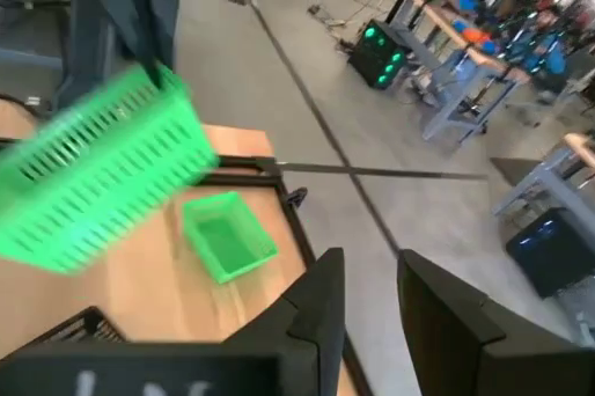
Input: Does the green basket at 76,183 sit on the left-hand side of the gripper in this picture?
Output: yes
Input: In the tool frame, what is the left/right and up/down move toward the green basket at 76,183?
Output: left: 21.4 cm / down: 3.1 cm
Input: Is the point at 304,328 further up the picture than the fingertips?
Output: no
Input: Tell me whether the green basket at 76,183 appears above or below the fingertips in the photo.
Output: above
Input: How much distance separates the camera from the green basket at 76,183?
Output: 29.7 cm
